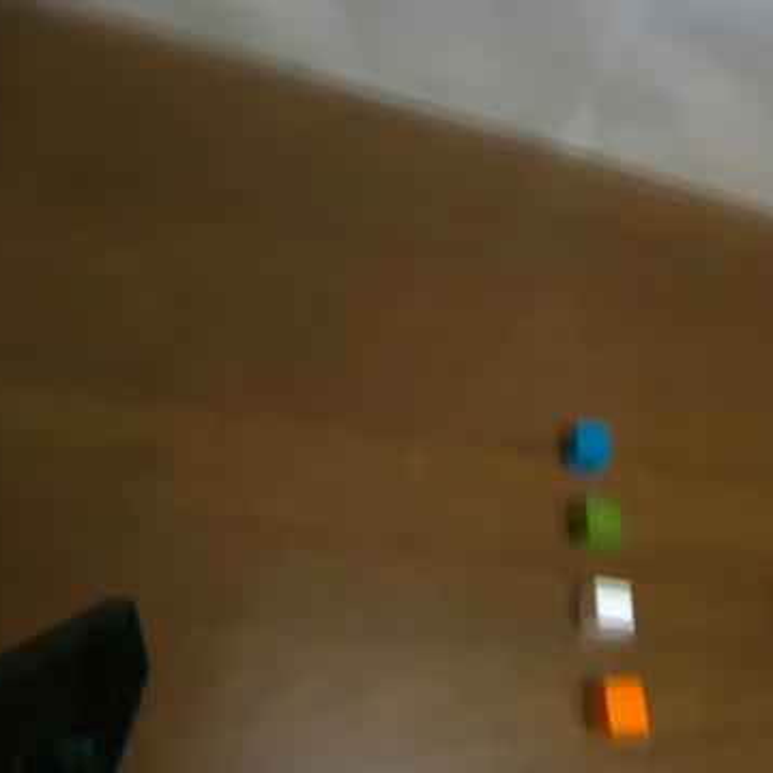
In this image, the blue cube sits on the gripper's right.
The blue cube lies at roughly 52 cm from the camera.
